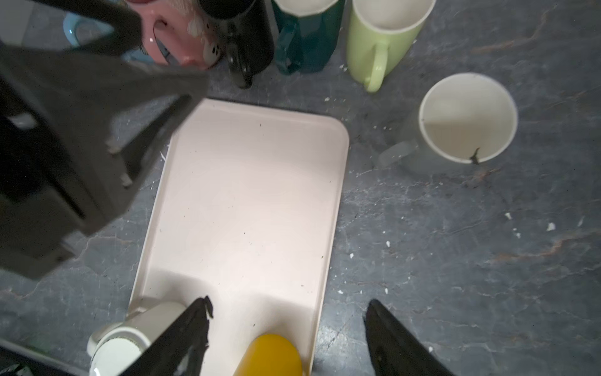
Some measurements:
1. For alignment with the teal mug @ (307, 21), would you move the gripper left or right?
right
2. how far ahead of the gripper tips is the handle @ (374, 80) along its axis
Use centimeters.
19.1 cm
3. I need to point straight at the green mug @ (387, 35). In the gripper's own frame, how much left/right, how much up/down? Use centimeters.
right by 10.4 cm, up by 12.0 cm
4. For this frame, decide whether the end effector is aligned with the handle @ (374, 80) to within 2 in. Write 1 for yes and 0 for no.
0
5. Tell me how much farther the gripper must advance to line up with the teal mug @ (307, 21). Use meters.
0.208 m
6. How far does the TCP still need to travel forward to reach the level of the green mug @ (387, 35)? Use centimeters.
19.2 cm
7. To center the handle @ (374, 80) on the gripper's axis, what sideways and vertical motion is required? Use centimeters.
right by 9.8 cm, up by 8.2 cm
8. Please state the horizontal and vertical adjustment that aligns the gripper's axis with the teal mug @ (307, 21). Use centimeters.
right by 2.5 cm, up by 13.4 cm
